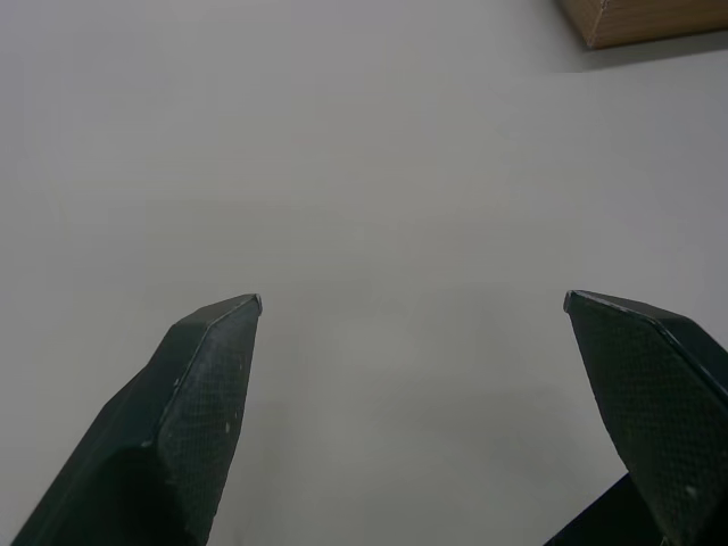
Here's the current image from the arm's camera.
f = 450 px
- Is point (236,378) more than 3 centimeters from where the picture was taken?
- yes
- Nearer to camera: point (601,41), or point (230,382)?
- point (230,382)
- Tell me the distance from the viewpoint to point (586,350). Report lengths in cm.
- 9.3 centimeters
